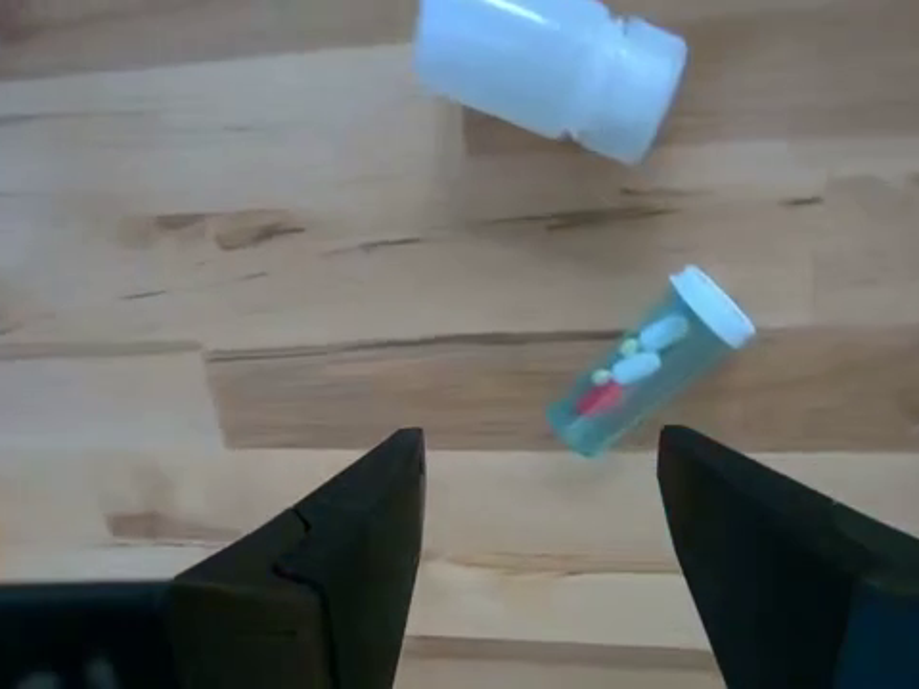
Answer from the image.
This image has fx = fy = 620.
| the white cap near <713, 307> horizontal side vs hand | Right |
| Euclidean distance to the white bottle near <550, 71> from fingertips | 3.6 inches |
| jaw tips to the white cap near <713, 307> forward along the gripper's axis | 2.6 inches |
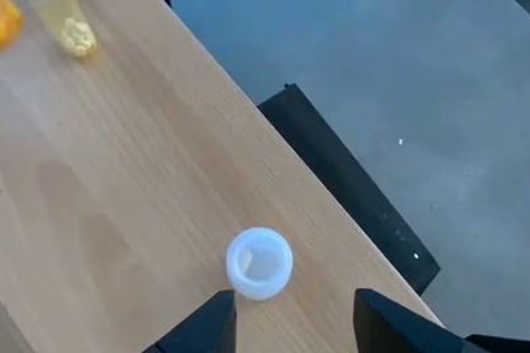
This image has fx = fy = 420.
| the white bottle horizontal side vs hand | Left |
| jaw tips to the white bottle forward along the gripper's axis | 3.2 inches |
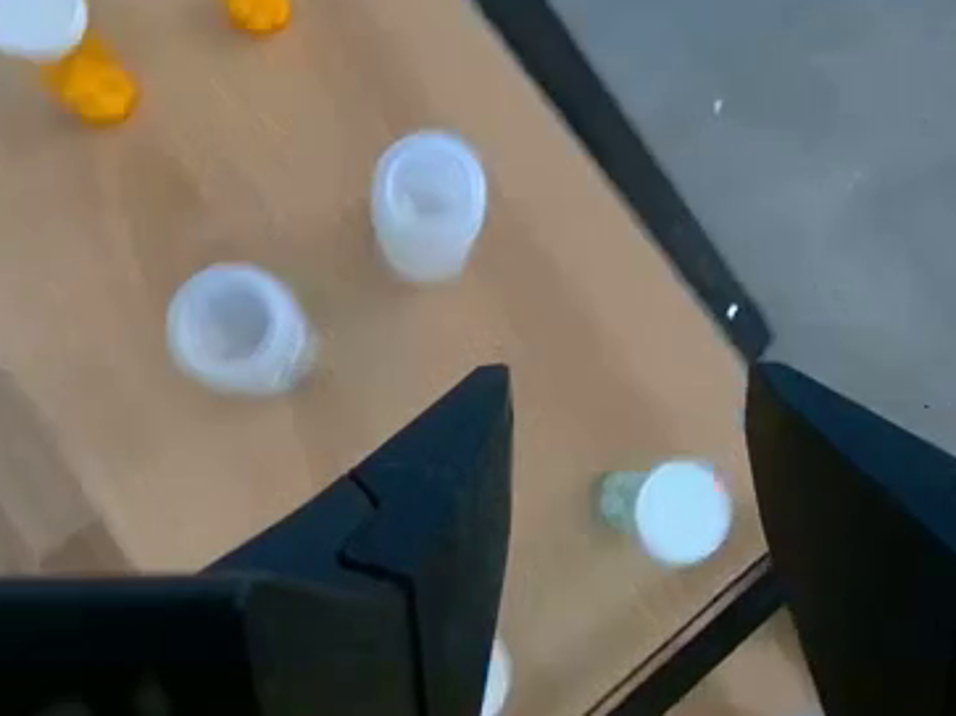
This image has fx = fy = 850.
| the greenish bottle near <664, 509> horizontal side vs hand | Right |
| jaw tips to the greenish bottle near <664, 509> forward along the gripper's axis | 3.6 inches |
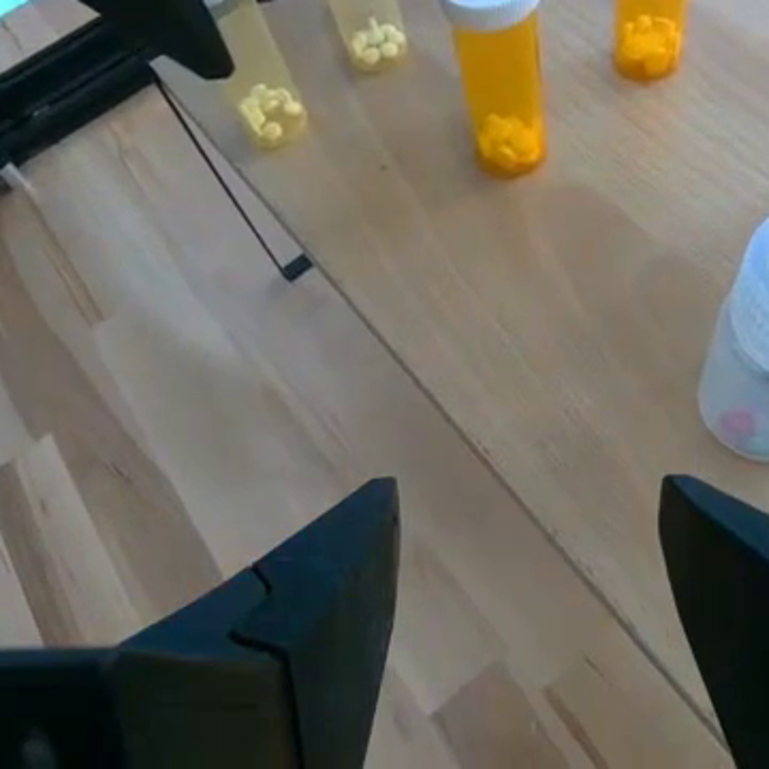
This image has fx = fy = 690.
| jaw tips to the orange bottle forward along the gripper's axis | 4.5 inches |
